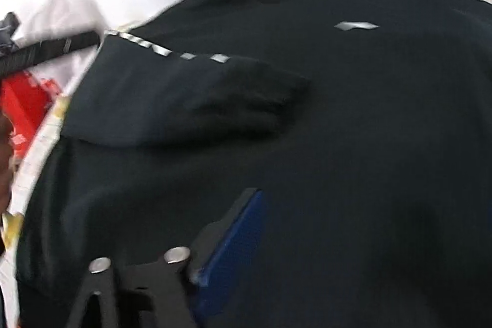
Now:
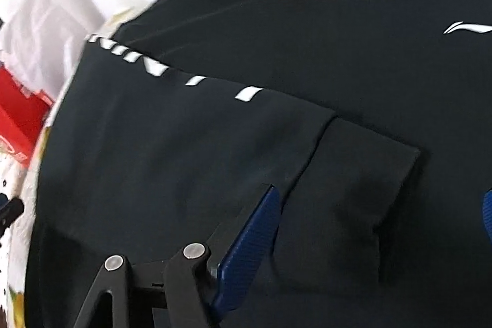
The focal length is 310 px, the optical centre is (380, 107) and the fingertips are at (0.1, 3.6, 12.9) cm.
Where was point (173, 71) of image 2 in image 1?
[173, 52]
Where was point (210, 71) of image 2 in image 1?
[197, 52]
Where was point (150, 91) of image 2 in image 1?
[158, 61]
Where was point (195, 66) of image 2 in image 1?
[187, 50]
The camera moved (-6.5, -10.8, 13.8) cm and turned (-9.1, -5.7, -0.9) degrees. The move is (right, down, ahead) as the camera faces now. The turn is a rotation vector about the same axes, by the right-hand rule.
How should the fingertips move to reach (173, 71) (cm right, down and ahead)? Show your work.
In image 1: (173, 52)
Lens distortion: too large to triangulate
Depth ~ 23.0 cm
Right of the camera ~ -18.5 cm
Down from the camera ~ -3.2 cm
From the fingertips = (right, down, depth) - fingertips = (-18.5, -3.2, 23.0) - (0.1, 3.6, 12.9) = (-18.6, -6.8, 10.1) cm
Between the fingers? no
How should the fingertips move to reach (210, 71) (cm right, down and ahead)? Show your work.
In image 1: (197, 52)
Lens distortion: too large to triangulate
Depth ~ 22.8 cm
Right of the camera ~ -14.1 cm
Down from the camera ~ -3.0 cm
From the fingertips = (right, down, depth) - fingertips = (-14.1, -3.0, 22.8) - (0.1, 3.6, 12.9) = (-14.2, -6.6, 9.9) cm
Between the fingers? no
